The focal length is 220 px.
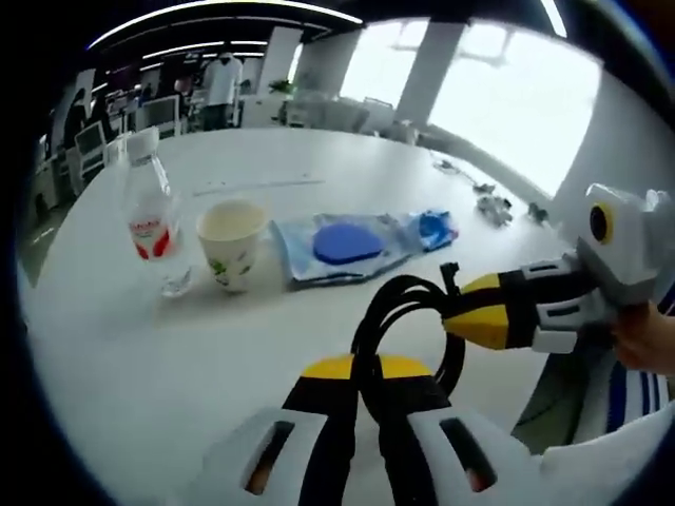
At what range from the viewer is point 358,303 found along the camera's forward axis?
0.265 metres

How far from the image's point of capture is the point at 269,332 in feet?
0.670

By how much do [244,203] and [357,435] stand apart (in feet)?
0.832

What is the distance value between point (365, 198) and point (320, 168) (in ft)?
0.572

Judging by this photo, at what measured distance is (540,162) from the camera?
144.3 cm

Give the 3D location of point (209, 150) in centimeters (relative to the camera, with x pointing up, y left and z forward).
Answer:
(33.5, 45.6, 50.5)

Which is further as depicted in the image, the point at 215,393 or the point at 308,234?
the point at 308,234

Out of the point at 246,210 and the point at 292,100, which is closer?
the point at 246,210

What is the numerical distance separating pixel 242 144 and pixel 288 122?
7.987ft

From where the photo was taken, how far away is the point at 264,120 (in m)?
2.358

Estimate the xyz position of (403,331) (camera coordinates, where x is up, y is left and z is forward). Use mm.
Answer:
(-83, -52, 251)

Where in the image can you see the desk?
[127, 348]

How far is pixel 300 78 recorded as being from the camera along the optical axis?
3917 millimetres

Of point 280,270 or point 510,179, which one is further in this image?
point 510,179

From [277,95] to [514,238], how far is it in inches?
131.39

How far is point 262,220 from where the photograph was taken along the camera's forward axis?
0.204 m

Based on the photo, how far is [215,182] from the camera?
1.241 ft

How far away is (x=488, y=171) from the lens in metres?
1.873
